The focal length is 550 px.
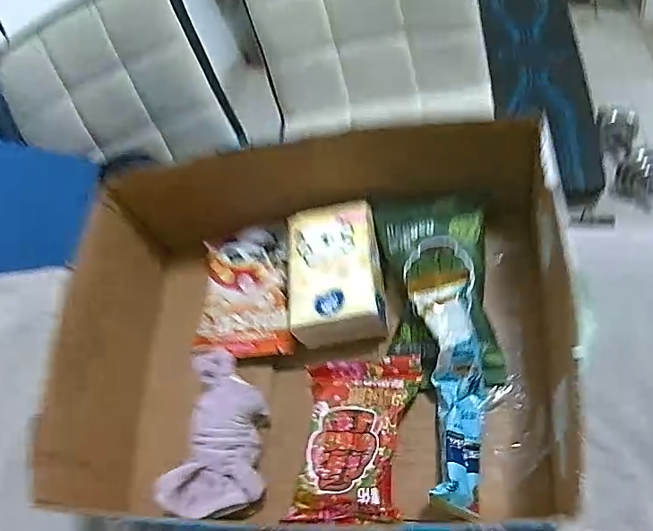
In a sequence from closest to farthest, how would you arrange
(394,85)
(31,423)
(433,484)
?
(433,484) < (31,423) < (394,85)

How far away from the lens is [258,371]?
289mm

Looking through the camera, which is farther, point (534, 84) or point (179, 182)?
point (534, 84)

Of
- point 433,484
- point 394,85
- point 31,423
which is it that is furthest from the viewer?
point 394,85

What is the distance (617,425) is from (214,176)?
0.247 metres

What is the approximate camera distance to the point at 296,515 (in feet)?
0.781

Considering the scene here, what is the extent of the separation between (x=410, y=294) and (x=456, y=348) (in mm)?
38

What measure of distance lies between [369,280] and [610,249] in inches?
5.28

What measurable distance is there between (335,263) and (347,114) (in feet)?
1.899

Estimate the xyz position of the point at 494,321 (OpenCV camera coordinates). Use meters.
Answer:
(0.083, 0.027, 0.265)

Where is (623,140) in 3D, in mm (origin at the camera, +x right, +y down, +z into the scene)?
(615, -293, 1037)

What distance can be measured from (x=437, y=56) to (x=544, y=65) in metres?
0.469

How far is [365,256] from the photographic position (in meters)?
0.282

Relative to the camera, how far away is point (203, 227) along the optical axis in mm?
337

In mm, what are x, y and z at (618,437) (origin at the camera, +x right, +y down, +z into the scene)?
(133, 76, 218)

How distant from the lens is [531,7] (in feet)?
3.881

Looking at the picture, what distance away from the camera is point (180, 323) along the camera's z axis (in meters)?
0.320

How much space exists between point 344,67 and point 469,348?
1.967 ft

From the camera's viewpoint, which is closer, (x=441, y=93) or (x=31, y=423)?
(x=31, y=423)

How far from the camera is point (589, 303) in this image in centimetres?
26.0

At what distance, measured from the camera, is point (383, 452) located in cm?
24.4

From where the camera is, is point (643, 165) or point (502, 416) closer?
point (502, 416)

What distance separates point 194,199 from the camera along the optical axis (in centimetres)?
32.0
